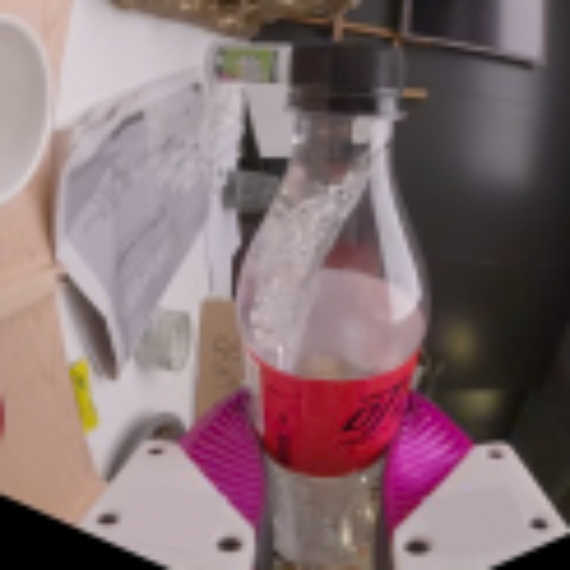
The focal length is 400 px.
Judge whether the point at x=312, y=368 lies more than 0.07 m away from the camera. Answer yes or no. yes
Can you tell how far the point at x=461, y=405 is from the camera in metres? Looks like 2.973 m.
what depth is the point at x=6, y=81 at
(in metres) Around 0.157 m.
